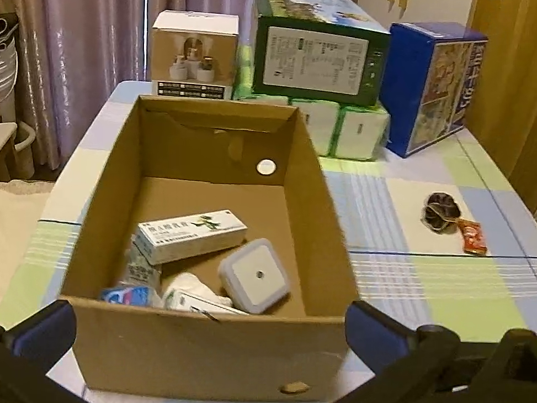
Hey, how wide's the white product box at 174,238? I need it in inches.

1.9 inches wide.

Estimate the actual length of the white product box at 174,238. I need it in inches.

Best guess, 5.3 inches.

what's the real distance the white product box at 174,238 to the blue carton at 432,71
I need it in inches.

Close to 20.4 inches.

From the camera's point of view, is the white product box at 174,238 or the cardboard box at 181,156 farther away?

My answer is the cardboard box.

